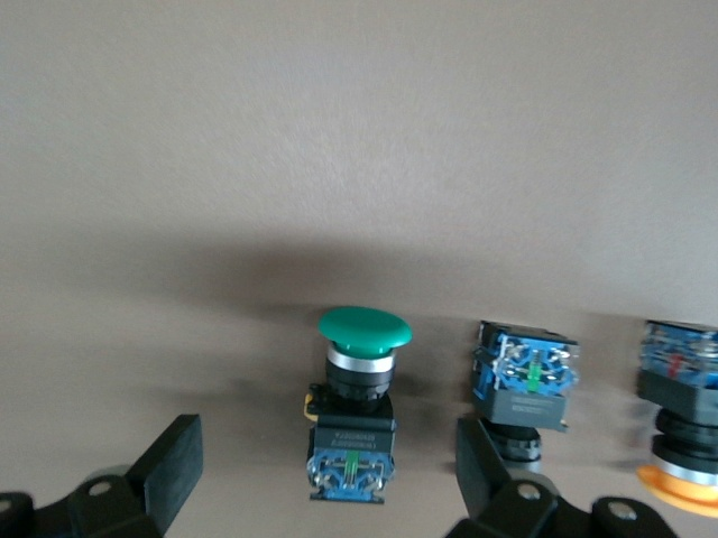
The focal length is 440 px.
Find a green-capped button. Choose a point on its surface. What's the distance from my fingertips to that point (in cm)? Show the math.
Where the fingertips would meet: at (333, 428), depth ~ 16.4 cm
Green-capped button: at (365, 333), depth ~ 17.2 cm
Forward = object depth - fingertip depth = 17.2 - 16.4 = 0.8 cm
Right of the fingertips ~ 1.2 cm
Down from the fingertips ~ -3.5 cm
Distance = sqrt(forward**2 + right**2 + down**2) = sqrt(0.8**2 + 1.2**2 + (-3.5)**2) = 3.8 cm
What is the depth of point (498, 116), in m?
0.193
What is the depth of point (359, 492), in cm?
18.2
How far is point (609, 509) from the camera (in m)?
0.096
